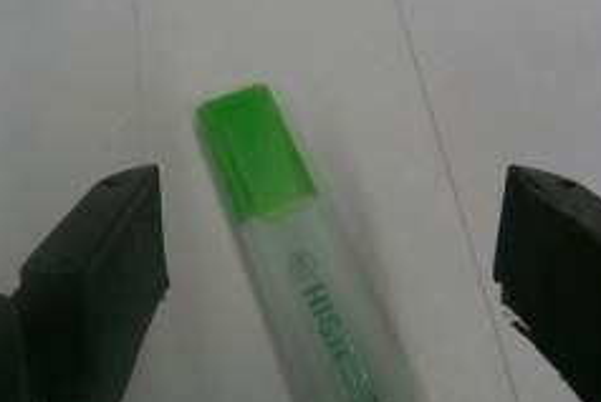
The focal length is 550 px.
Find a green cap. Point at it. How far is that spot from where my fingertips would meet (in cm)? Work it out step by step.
Where the fingertips would meet: at (324, 213), depth ≈ 11.2 cm
Green cap: at (258, 165), depth ≈ 15.1 cm
Forward = object depth - fingertip depth = 15.1 - 11.2 = 3.9 cm
Right of the fingertips ≈ -1.5 cm
Down from the fingertips ≈ -1.0 cm
Total distance = √(forward² + right² + down²) = √(3.9² + (-1.5)² + (-1.0)²) = 4.3 cm
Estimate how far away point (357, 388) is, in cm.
12.8
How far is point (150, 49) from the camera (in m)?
0.18
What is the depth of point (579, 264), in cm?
7.9
